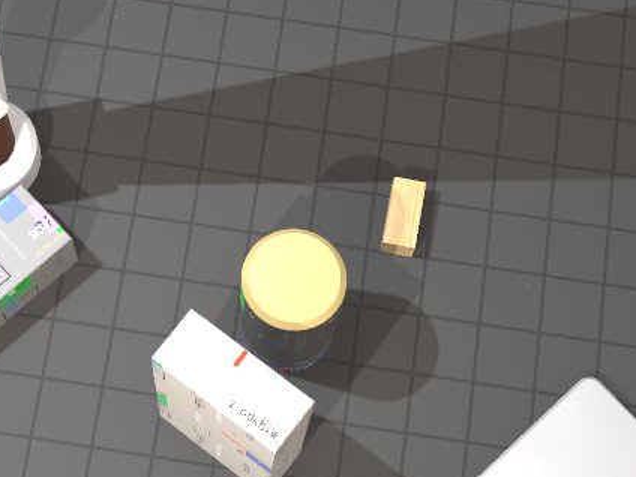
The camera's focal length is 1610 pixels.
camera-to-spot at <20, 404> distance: 110 centimetres.
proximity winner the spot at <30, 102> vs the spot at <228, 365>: The spot at <228, 365>.
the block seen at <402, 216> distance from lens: 113 centimetres.
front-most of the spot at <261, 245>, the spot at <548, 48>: The spot at <261, 245>.
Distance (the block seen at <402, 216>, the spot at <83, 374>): 25 centimetres.
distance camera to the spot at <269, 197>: 115 centimetres.
